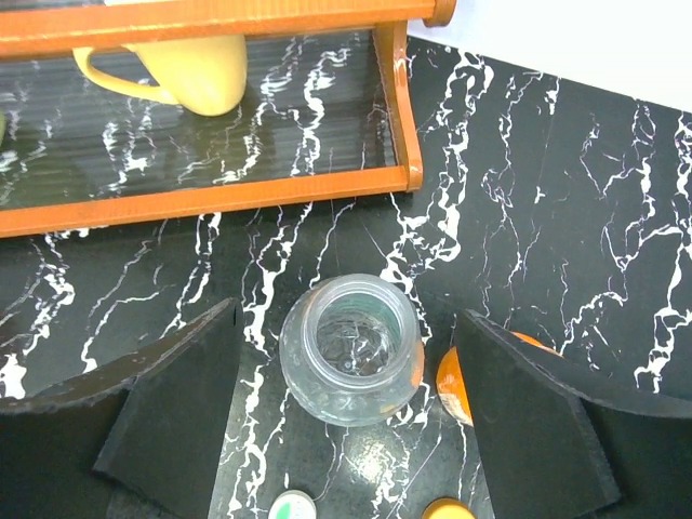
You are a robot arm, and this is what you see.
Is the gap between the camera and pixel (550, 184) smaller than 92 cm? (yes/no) yes
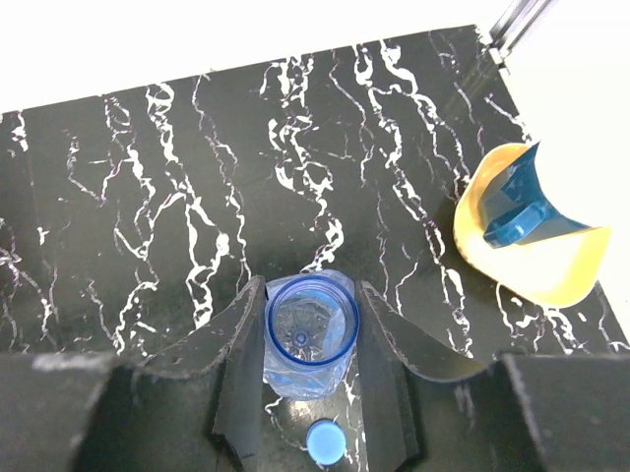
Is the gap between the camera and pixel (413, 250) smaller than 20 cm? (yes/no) no
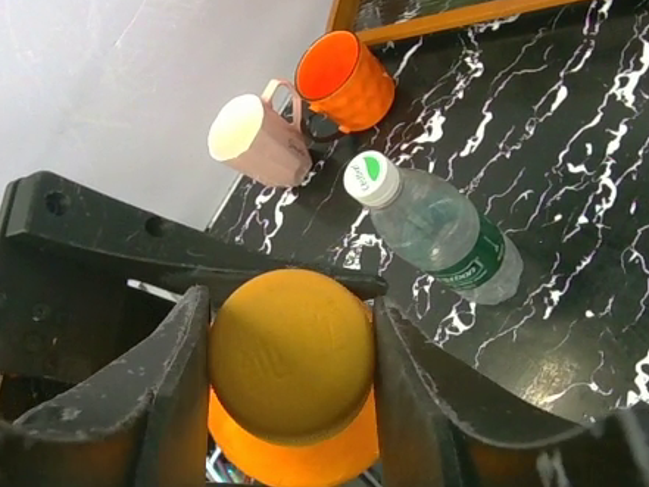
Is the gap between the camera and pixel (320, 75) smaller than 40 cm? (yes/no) no
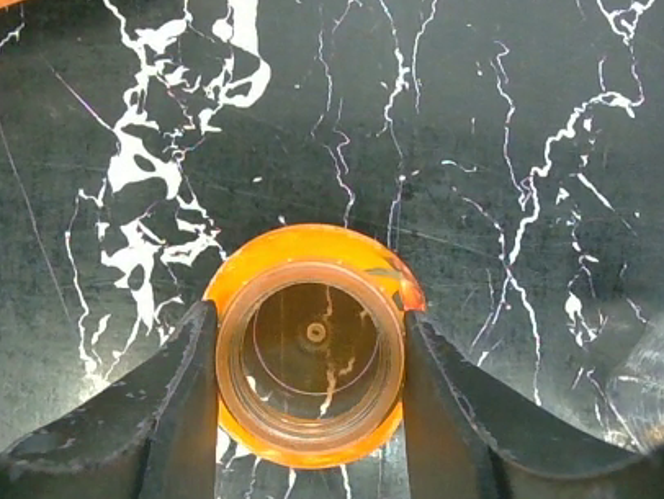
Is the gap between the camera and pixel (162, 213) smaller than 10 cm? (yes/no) no
